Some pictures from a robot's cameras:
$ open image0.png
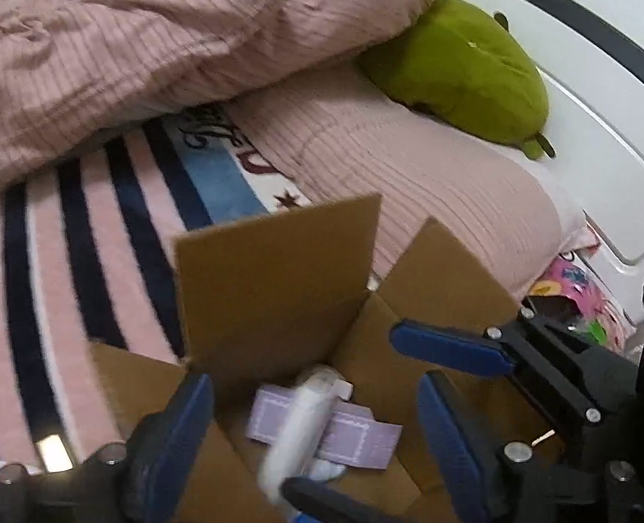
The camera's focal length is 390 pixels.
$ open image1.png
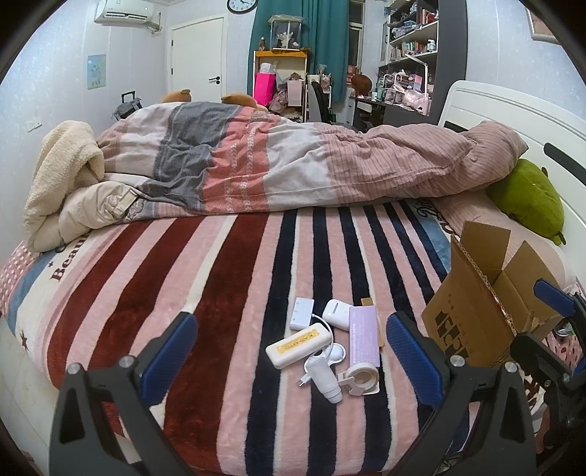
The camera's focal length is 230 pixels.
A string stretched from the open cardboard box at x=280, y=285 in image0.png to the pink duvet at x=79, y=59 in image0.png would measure 34.3 cm.
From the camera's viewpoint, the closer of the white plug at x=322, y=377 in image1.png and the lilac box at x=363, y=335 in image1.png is the white plug.
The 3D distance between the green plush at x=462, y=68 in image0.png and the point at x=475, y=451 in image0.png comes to 57.1 cm.
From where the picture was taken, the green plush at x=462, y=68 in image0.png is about 50.5 cm away.
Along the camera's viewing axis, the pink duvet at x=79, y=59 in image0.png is 30.8 cm out.
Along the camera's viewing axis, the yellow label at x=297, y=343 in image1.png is 26.6 cm out.
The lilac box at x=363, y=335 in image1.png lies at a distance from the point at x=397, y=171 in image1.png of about 41.8 cm.
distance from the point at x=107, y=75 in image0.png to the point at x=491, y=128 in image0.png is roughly 53.5 cm
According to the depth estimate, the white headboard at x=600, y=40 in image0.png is 46.1 cm from the camera.
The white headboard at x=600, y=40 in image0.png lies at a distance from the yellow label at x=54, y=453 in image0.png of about 90.4 cm.
